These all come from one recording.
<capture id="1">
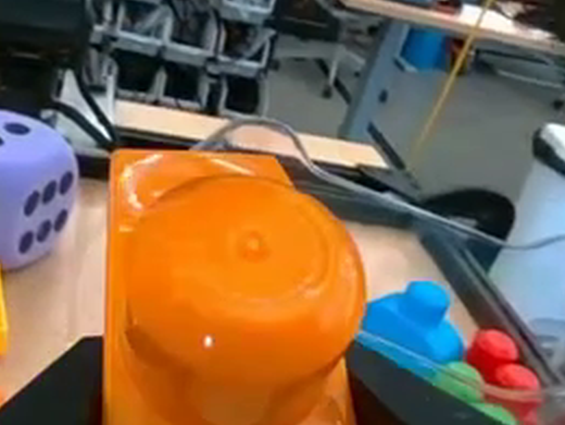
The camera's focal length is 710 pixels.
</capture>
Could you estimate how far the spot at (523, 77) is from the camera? about 5301 millimetres
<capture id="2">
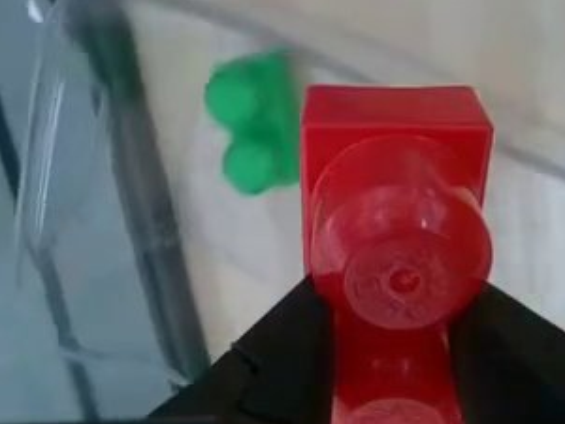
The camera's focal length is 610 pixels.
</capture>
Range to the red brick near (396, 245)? about 81 millimetres
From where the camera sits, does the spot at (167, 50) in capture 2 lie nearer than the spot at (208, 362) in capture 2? yes
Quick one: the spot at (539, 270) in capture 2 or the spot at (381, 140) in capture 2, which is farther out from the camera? the spot at (539, 270) in capture 2
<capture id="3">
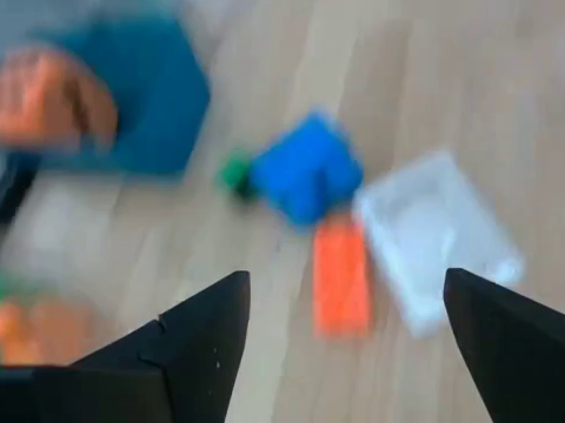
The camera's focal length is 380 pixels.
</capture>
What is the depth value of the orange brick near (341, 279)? about 227 millimetres
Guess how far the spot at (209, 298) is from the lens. about 86 millimetres
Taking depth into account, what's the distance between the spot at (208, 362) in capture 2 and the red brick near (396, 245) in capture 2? about 332 millimetres
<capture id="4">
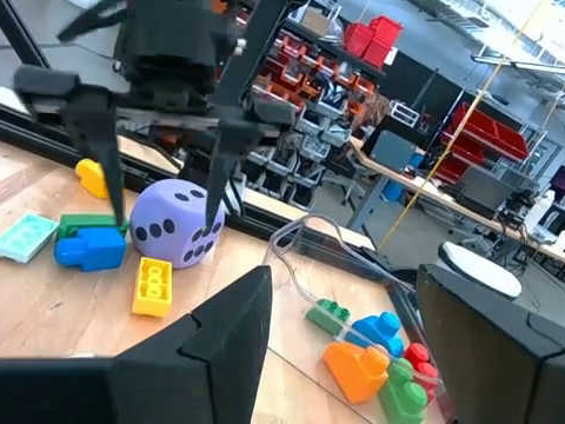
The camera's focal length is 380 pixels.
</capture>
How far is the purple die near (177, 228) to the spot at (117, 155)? about 176 millimetres
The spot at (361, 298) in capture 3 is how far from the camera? about 219 millimetres
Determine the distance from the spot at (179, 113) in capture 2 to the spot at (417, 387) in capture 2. about 257 millimetres
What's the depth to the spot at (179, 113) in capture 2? about 326 millimetres
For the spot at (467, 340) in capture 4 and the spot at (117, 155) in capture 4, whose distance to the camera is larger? the spot at (117, 155) in capture 4
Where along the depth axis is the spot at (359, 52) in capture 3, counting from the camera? about 327 millimetres
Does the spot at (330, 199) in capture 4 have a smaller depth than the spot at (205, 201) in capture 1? no
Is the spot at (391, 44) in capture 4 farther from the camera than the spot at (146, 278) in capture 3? yes
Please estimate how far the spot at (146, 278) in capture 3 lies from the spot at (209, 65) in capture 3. about 216 millimetres
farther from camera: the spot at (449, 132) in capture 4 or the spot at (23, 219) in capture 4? the spot at (449, 132) in capture 4
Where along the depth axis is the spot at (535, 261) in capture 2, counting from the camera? about 281 millimetres
